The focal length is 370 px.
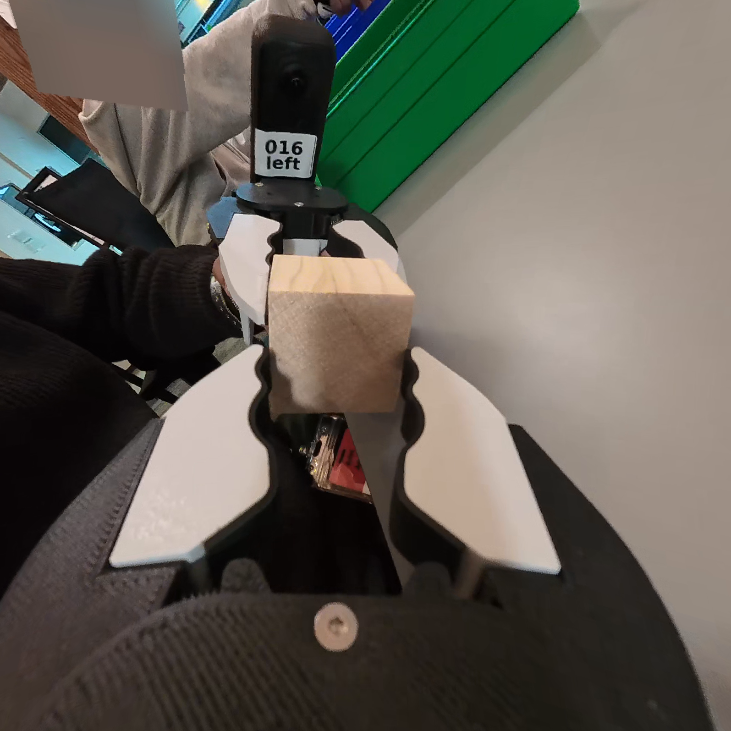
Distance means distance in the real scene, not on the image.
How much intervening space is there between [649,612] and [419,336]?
0.205 m

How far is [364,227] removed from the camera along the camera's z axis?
225 millimetres

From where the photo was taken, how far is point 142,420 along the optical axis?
1.015 feet

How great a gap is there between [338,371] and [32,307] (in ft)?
1.186

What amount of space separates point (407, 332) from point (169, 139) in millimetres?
1020

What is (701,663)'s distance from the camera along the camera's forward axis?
0.356 ft

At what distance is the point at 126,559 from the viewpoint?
2.30 inches

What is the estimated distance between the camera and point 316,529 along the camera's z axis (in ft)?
0.822

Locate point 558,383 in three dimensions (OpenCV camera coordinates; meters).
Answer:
(0.088, 0.009, 0.179)

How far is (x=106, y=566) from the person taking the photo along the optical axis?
0.057 m

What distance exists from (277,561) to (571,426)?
18.8 centimetres

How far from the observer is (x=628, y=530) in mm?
134

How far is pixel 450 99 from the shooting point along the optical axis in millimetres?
372

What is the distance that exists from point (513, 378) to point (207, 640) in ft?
0.583

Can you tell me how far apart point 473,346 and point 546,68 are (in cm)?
30.2

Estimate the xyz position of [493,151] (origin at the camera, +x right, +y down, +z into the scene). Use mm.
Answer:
(107, -181, 327)

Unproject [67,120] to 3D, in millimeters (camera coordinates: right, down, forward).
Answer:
(-1246, -1015, 1462)

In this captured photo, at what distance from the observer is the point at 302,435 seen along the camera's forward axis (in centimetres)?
36.3
